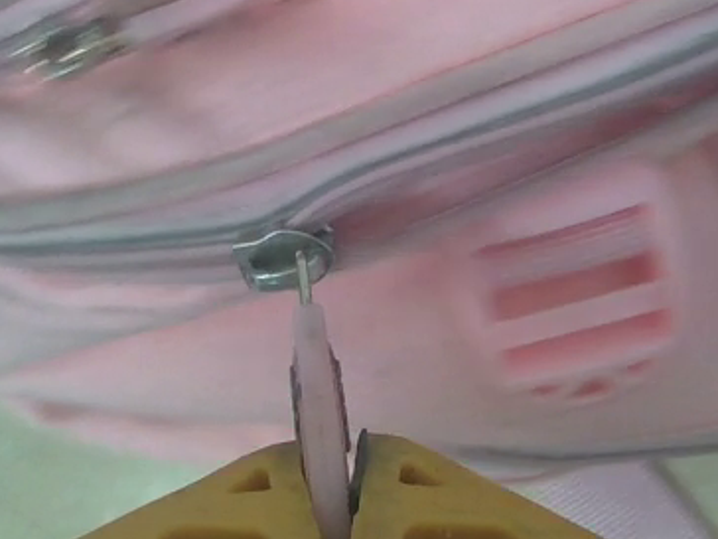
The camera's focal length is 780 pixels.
Given 20 centimeters, is the spot at x=657, y=50 nearer the camera than that? Return JSON.
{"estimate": true}

distance camera the spot at x=346, y=512
(in cm) Roughly is fine. Return JSON.
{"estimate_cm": 8}

what depth is the spot at x=318, y=520 at
(in cm) Roughly is fine. Return JSON.
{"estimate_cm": 7}

Let me know the depth of the spot at x=28, y=474. (in cm) Roughly is fine. Return JSON.
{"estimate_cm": 24}

Tell me how far into the scene the spot at x=306, y=472 sits, measured from the camera. (in cm) Roughly is fine. Return JSON.
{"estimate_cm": 8}

